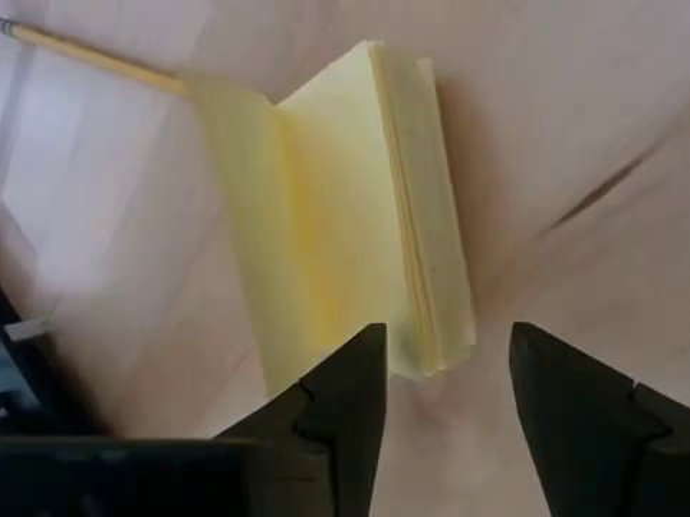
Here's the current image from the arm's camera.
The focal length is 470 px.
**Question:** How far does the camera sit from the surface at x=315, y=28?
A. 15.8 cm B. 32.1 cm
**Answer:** A

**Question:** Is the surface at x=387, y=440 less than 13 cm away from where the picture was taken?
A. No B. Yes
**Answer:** A

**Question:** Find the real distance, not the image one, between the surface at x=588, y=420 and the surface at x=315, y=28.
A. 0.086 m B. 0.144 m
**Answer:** B

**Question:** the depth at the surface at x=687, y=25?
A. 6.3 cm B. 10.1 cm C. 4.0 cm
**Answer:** B

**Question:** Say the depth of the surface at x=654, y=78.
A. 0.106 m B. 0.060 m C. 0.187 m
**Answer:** A

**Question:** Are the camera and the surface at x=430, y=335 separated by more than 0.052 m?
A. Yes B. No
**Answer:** A

